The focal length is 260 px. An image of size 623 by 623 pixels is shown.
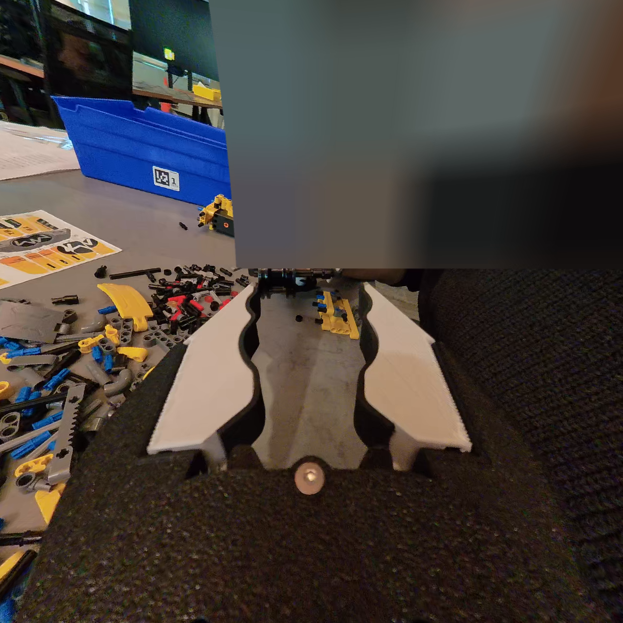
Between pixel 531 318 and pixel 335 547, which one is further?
pixel 531 318

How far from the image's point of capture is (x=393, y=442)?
0.07 m

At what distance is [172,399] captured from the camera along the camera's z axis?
2.82 inches

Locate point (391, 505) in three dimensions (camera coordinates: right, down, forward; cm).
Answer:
(1.5, 3.6, 4.8)

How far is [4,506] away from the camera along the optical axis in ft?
0.40

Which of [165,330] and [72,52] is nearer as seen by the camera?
[165,330]

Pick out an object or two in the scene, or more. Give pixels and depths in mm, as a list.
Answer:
- sticker sheet [43, 246]: 273 mm
- blue bin [152, 148]: 406 mm

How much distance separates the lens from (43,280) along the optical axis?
237 millimetres

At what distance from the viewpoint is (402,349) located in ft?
0.29

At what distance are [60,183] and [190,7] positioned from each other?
6.26 meters

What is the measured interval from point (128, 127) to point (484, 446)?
1.781ft

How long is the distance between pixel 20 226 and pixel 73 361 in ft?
0.73

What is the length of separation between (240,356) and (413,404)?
0.05 m

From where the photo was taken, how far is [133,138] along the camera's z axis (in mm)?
396

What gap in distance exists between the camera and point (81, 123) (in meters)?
0.38

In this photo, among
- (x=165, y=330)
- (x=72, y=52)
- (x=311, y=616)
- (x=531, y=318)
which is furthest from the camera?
(x=72, y=52)

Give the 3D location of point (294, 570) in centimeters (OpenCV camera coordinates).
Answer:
(-0.3, 4.0, 4.1)

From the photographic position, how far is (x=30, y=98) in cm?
152.9
